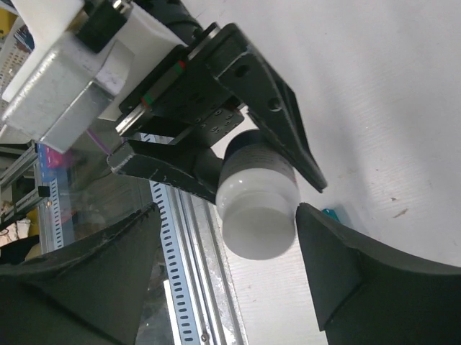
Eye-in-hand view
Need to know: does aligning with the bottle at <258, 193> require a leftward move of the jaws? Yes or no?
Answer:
no
